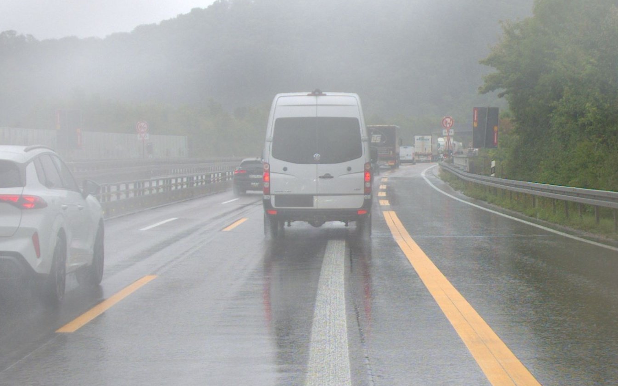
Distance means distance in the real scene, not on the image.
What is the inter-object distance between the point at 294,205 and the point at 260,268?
1.26 meters

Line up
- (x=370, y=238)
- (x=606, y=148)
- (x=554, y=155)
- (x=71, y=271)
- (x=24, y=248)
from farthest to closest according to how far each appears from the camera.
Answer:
(x=554, y=155)
(x=606, y=148)
(x=370, y=238)
(x=71, y=271)
(x=24, y=248)

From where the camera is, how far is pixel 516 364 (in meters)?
11.4

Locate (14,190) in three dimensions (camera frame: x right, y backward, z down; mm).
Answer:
(-2629, -14049, -29)

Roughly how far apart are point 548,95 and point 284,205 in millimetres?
48593

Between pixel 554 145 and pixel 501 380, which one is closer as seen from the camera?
pixel 501 380

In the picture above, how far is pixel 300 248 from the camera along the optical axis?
1079 inches

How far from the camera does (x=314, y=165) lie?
27354mm

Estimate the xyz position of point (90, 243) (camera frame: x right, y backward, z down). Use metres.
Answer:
(-1.96, -14.13, 0.45)

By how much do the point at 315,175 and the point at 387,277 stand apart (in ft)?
7.06

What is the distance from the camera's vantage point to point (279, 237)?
2748 cm

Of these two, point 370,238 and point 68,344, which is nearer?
point 68,344

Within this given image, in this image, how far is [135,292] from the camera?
17.0 metres

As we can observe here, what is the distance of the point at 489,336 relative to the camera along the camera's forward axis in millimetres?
13051

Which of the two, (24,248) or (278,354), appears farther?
(278,354)

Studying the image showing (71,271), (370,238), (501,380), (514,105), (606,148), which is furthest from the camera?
(514,105)

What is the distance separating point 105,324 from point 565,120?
55069 mm

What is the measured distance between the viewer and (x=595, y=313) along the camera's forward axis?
23733 millimetres

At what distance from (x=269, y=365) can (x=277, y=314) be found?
0.90 m

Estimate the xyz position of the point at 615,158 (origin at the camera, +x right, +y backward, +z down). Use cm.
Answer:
(1026, -5268, -115)

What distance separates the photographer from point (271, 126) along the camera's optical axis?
2733 centimetres

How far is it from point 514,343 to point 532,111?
68093mm

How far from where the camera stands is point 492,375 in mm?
10702
